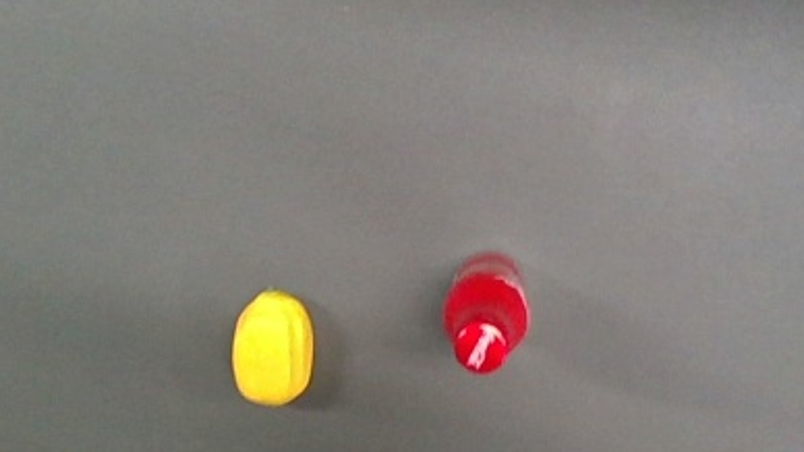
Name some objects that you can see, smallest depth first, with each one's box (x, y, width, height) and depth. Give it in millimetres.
red bottle: [443, 253, 87, 120], 429 mm
yellow plastic object: [232, 290, 81, 116], 536 mm

